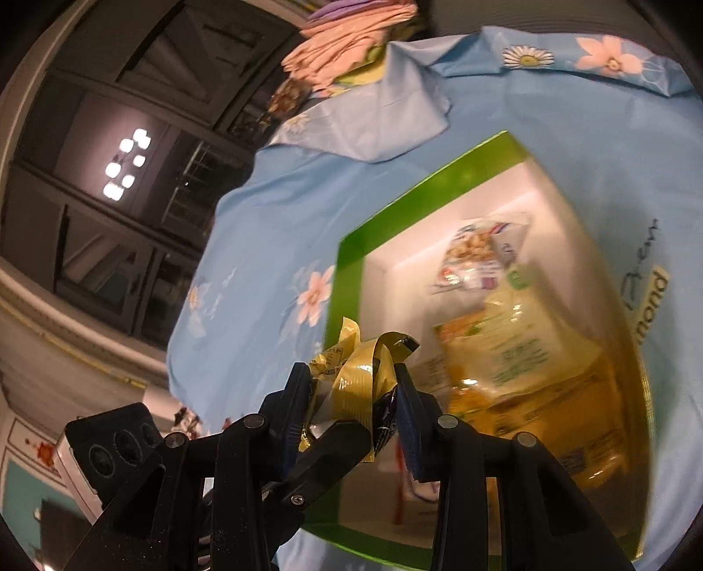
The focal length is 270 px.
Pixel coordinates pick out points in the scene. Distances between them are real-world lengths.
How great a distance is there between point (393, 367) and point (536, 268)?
0.139 meters

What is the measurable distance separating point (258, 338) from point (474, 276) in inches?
19.97

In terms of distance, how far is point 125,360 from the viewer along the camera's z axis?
111.4 centimetres

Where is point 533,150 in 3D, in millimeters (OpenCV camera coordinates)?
(182, -138, 202)

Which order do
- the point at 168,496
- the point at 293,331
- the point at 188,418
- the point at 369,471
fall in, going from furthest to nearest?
the point at 188,418, the point at 293,331, the point at 369,471, the point at 168,496

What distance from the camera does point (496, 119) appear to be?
0.895 ft

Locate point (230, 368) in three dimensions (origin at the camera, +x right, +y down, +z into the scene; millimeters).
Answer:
(-333, 226, 671)

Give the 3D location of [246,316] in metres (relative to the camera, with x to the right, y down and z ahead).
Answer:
(-0.261, 0.075, 0.638)

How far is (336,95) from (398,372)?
0.523 metres

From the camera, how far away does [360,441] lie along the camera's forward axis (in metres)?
0.090

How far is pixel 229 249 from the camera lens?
0.619 metres

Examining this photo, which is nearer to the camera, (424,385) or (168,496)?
(168,496)

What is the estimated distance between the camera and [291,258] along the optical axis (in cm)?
58.5

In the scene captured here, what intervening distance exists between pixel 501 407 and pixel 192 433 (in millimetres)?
1015

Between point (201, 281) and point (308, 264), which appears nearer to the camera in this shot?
point (308, 264)

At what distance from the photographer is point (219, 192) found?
3.618 feet

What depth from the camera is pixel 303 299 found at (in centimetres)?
45.7

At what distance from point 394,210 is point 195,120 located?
3.836 feet

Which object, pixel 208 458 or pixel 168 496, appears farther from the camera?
pixel 208 458

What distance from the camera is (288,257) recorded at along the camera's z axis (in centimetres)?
59.0

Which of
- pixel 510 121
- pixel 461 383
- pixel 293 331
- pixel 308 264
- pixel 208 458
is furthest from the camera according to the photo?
pixel 308 264

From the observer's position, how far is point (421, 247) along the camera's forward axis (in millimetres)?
266

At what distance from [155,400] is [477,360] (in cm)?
148.8
